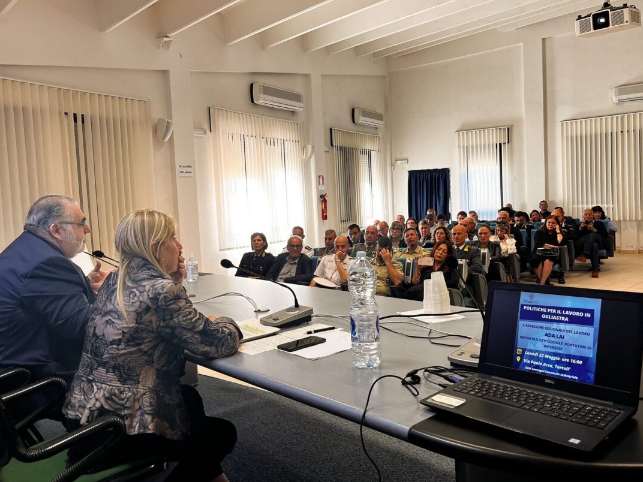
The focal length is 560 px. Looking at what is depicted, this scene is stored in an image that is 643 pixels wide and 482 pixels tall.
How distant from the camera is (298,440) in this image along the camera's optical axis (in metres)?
3.10

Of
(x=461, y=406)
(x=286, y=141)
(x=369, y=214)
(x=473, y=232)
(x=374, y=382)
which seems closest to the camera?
(x=461, y=406)

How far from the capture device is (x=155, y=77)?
24.9ft

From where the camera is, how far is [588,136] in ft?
36.4

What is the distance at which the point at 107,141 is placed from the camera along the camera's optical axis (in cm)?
696

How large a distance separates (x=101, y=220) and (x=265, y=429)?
4.44m

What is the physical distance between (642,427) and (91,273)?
2.95 metres

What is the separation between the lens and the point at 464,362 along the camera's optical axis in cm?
176

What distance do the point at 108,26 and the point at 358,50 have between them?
19.9 ft

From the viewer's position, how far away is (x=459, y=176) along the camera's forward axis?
1265cm

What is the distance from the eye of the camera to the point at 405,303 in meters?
2.98

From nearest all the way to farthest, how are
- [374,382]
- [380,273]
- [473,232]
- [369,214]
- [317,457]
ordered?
[374,382] < [317,457] < [380,273] < [473,232] < [369,214]

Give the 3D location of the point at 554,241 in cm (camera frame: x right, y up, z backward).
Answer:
(338, 0, -814)

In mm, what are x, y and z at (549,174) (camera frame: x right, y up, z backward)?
(4739, 1379, -11677)

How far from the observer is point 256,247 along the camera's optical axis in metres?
6.66

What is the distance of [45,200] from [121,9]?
4.60m

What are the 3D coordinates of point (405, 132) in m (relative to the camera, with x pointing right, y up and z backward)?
(1.97, 2.56, -13.26)

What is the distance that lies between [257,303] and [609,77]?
33.8ft

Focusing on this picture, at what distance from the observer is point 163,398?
75.0 inches

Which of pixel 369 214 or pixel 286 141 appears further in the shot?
pixel 369 214

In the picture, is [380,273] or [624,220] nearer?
[380,273]

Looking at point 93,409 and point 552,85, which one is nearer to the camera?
point 93,409

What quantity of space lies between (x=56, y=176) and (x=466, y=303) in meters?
4.66
